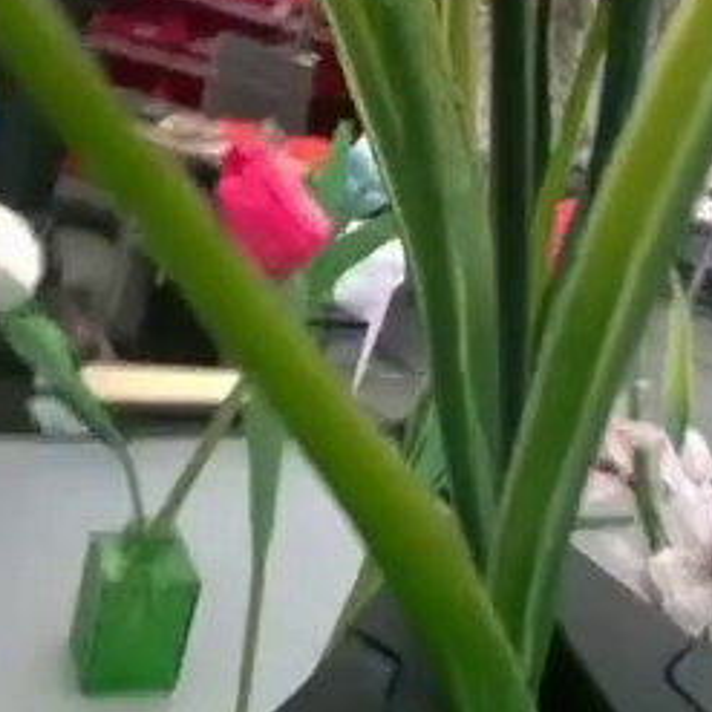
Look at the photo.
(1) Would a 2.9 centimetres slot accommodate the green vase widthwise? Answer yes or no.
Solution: no
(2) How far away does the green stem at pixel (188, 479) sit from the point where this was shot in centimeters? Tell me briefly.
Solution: Somewhere near 50.9 centimetres.
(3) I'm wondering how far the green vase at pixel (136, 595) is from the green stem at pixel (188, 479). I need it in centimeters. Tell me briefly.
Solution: Approximately 6.7 centimetres.
